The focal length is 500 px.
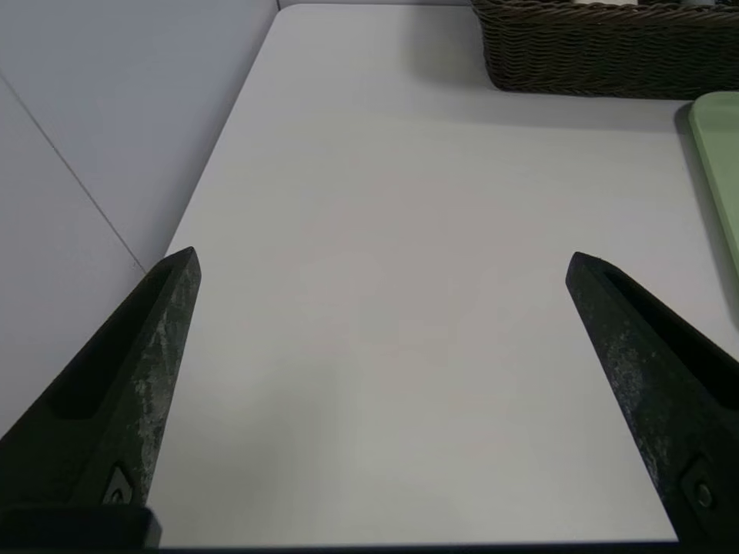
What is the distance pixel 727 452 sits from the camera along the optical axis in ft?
0.24

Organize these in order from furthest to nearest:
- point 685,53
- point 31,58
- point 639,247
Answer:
point 685,53 → point 639,247 → point 31,58

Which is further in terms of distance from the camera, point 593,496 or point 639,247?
point 639,247

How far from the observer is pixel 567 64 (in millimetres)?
442

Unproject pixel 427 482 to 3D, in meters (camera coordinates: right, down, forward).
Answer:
(0.034, 0.120, 0.290)

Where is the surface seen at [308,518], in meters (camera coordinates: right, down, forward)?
(-0.035, 0.139, 0.282)

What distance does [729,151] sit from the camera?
0.42 metres

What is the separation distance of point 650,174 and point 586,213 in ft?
0.24

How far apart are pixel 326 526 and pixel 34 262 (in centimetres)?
22.6

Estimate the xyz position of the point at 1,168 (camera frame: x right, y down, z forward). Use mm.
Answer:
(-192, -57, 249)

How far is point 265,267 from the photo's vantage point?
15.07 inches

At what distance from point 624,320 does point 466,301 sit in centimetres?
25.6

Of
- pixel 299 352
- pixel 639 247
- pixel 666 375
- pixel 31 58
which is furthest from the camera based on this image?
pixel 639 247

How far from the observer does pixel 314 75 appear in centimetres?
51.8

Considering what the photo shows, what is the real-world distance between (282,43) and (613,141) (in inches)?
14.27

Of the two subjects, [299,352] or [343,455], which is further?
[299,352]

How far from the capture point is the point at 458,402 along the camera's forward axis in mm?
316

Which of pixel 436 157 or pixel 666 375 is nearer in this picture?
pixel 666 375

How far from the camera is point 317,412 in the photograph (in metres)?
0.32

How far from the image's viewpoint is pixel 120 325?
0.09 metres

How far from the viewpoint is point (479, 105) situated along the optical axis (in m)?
0.48

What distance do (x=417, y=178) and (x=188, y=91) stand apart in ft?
0.70

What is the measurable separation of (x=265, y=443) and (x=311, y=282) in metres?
0.12
